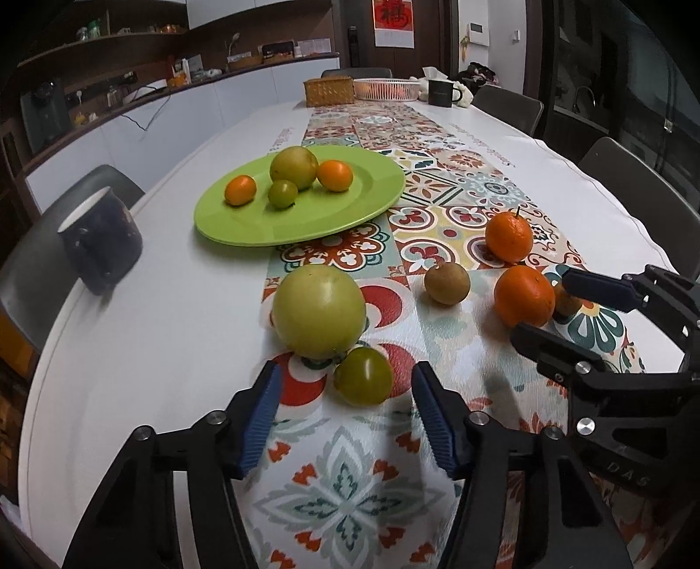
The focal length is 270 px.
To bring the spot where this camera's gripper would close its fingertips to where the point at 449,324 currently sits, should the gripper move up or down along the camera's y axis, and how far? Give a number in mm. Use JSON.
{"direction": "up", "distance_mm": 19}

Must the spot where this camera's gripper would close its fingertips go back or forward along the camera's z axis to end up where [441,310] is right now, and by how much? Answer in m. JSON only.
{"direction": "forward", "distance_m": 0.030}

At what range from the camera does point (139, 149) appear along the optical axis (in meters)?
0.758

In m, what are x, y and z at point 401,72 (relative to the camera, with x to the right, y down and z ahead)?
(0.467, -1.910, 1.654)

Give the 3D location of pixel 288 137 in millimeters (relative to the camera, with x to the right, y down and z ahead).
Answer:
(-114, -315, 452)

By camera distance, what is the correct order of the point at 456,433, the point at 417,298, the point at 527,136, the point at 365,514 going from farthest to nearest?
the point at 527,136
the point at 417,298
the point at 365,514
the point at 456,433

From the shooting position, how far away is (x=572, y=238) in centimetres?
20.7

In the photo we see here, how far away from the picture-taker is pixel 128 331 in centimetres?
16.5

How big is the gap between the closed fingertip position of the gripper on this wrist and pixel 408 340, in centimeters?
4.1

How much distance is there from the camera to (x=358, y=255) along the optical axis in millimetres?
198

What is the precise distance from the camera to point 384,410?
0.406ft

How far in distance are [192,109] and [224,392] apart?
1.713 m

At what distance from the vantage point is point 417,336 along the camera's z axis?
150 millimetres

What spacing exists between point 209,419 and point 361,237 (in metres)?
0.176

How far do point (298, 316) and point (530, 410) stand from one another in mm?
133

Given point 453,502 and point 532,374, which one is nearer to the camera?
point 453,502

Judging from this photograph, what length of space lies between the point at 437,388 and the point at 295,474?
0.076m

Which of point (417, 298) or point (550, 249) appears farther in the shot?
point (550, 249)

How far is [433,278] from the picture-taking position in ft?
0.502

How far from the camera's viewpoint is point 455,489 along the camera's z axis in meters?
0.093

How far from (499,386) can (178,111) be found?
1657mm

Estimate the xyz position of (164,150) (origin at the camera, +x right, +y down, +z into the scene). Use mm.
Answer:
(-879, -709, 935)

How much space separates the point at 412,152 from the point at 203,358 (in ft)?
1.226

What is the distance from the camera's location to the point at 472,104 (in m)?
0.749

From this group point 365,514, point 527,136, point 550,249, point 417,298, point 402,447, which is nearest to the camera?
point 365,514

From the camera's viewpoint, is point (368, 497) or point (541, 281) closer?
point (368, 497)

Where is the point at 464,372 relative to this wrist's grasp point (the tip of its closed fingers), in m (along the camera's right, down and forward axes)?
(0.064, 0.006, 0.002)
